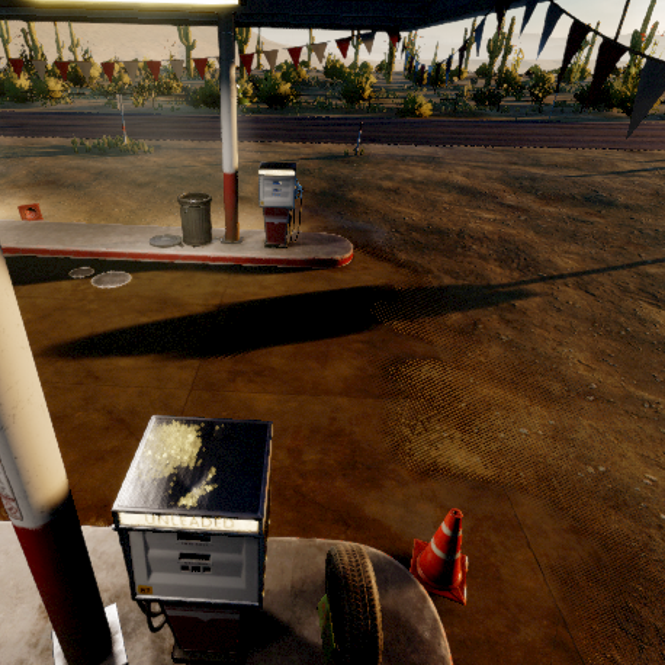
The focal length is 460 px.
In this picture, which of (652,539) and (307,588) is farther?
(652,539)

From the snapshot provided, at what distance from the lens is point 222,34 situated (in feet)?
23.7

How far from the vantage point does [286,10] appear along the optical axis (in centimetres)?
713

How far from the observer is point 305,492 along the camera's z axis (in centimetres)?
437

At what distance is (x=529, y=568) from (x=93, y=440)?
416cm

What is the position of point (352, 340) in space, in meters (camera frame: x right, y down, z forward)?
(0.25, 0.10, 6.72)

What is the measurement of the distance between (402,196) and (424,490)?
32.3 ft

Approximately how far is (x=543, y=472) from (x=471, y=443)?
709mm

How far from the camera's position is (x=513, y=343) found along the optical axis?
7049 millimetres

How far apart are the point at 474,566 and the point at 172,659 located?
2374 millimetres

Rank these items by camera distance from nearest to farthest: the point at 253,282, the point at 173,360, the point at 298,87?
1. the point at 173,360
2. the point at 253,282
3. the point at 298,87

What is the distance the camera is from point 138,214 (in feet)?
35.1

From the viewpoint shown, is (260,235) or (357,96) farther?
(357,96)

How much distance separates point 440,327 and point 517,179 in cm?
959

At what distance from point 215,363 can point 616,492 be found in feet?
14.8

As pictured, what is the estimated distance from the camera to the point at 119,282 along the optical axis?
7.69 metres

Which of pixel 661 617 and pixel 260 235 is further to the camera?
pixel 260 235

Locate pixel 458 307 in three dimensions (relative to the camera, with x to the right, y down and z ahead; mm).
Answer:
(2016, -437, 7896)

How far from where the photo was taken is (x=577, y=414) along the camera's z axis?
5787 mm

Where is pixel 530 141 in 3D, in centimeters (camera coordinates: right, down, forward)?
(805, -792, 1985)

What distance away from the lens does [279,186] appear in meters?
8.37

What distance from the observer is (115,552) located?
11.3 ft

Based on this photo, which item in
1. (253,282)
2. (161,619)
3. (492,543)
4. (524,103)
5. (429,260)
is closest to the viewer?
(161,619)
